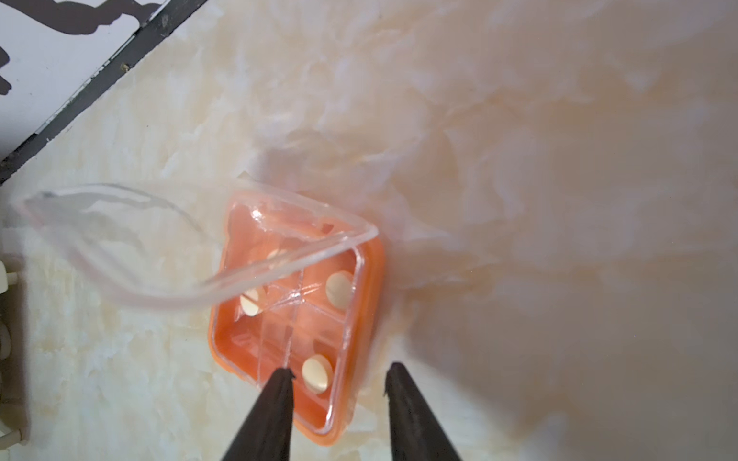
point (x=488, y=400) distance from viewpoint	0.103 meters
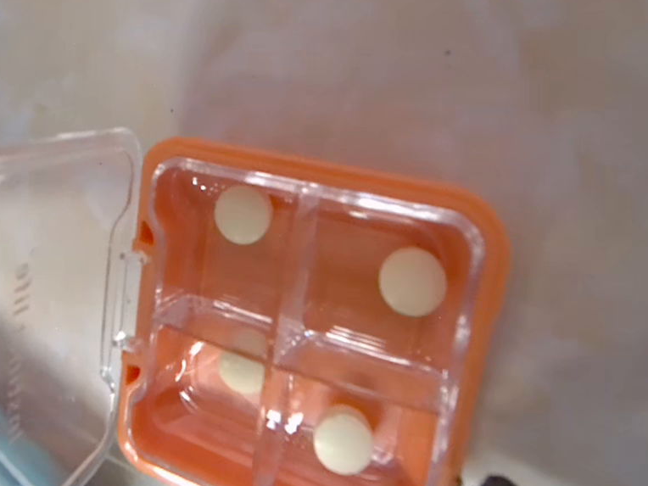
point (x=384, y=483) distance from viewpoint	0.115 meters
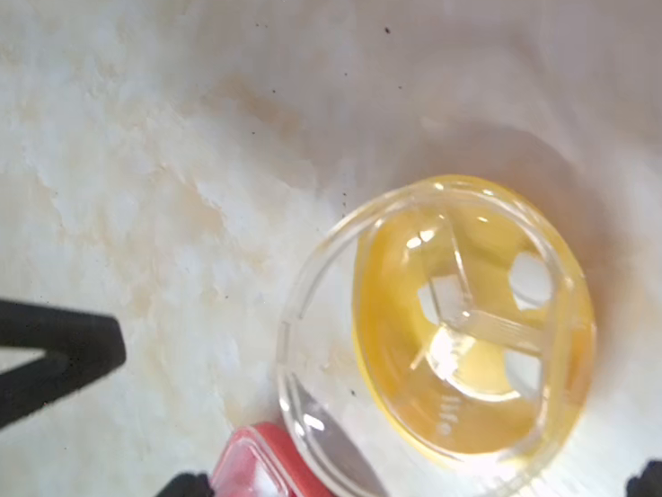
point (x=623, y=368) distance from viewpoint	0.153 meters
